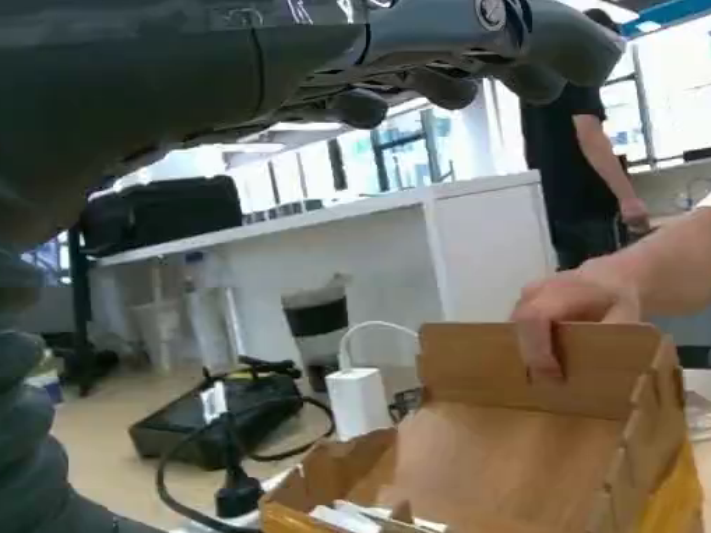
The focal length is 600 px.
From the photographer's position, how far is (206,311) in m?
1.203

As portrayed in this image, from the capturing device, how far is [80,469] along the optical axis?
2.557 feet

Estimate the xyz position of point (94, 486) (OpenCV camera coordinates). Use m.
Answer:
(-0.274, 0.235, 0.701)

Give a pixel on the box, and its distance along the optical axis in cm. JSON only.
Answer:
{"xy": [528, 468], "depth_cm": 33.3}

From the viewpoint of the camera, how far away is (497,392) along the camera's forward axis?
0.386 meters

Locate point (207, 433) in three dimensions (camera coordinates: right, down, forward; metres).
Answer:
(-0.147, 0.170, 0.650)

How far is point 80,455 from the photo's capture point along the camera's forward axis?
2.774 ft

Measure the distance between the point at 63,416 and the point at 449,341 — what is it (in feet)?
2.964

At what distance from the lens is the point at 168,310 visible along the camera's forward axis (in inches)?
50.29

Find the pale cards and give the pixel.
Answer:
(373, 528)

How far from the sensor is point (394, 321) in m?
0.909

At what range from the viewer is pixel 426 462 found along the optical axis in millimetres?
377

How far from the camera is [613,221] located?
6.626ft
